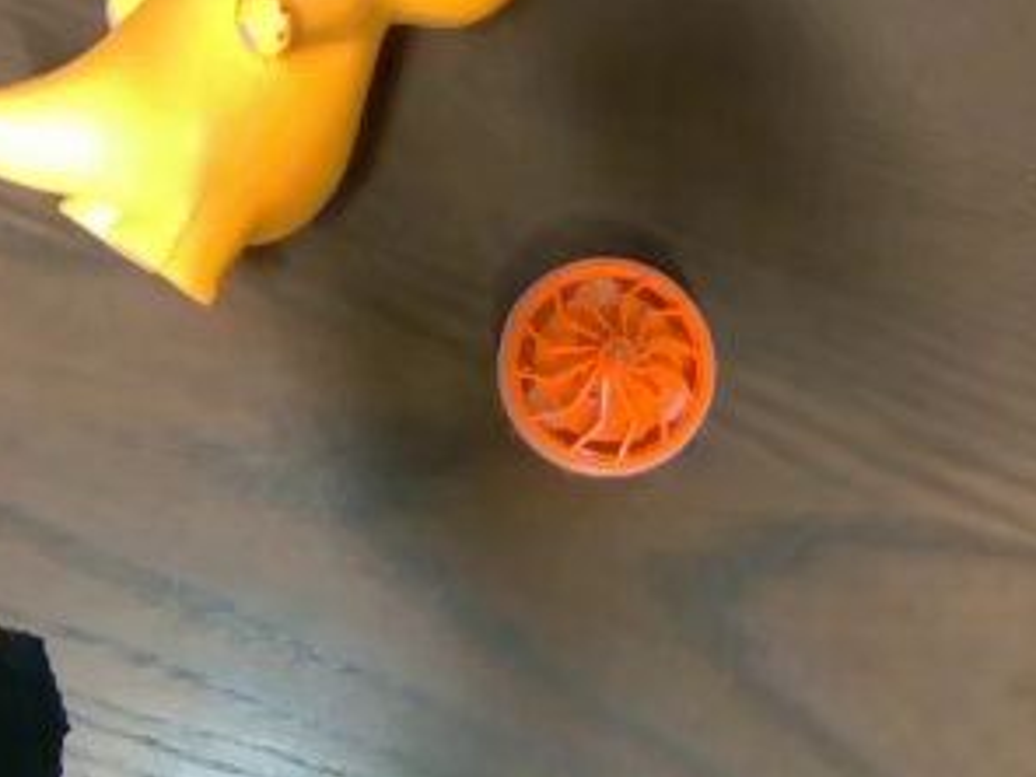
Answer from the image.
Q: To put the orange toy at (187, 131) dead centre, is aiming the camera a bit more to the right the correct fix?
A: no
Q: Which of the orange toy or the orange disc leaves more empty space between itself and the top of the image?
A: the orange disc
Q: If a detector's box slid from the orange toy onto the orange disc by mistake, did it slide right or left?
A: right
